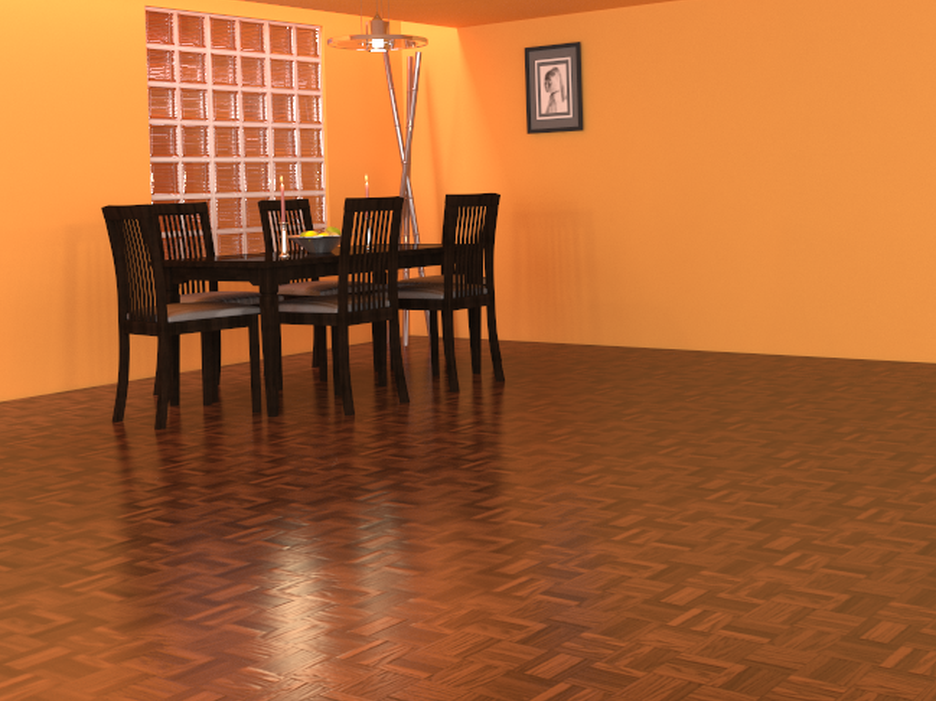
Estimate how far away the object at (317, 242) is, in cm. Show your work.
Edges: (287, 241), (341, 242)
Physical size ≈ 22.5 cm
Size in the image = √((341 − 287)² + (242 − 241)²) = 54 px
Focal length ≈ 1280 px
Depth = focal length × physical size ÷ size in the image = 1280 × 22.5 ÷ 54 = 533.3 cm
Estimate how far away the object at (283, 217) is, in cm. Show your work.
Edges: (281, 179), (283, 256)
Physical size ≈ 30.8 cm
Size in the image = √((283 − 281)² + (256 − 179)²) = 77 px
Depth = focal length × physical size ÷ size in the image = 1280 × 30.8 ÷ 77 = 512.0 cm
